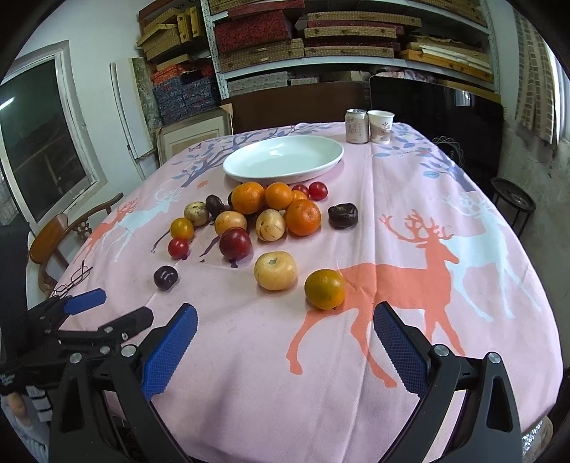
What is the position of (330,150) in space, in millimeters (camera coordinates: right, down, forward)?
(100, -208, 455)

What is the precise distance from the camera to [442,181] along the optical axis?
32.3 cm

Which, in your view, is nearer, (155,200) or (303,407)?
(303,407)

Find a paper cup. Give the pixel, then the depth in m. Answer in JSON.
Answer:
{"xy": [380, 126], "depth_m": 0.469}

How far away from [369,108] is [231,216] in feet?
4.039

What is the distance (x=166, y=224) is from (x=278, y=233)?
0.765 feet

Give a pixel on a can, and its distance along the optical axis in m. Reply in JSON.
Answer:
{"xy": [357, 125], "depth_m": 0.490}

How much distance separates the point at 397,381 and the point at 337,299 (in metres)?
0.091

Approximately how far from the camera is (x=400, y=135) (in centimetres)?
52.8

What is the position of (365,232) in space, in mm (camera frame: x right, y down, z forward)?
(101, -14, 268)

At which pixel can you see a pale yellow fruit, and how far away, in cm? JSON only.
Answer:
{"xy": [275, 270], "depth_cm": 21.0}

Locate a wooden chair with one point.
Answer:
(57, 235)

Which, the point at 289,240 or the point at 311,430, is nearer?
the point at 311,430

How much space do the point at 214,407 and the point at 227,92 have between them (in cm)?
157.5

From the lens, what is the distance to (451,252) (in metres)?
0.216

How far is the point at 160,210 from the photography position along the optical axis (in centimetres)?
41.2

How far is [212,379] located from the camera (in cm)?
15.5

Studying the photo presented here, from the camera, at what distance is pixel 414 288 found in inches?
7.66

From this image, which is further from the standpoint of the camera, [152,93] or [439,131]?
[152,93]

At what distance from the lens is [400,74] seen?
0.884 meters

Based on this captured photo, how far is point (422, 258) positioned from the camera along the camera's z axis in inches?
8.70
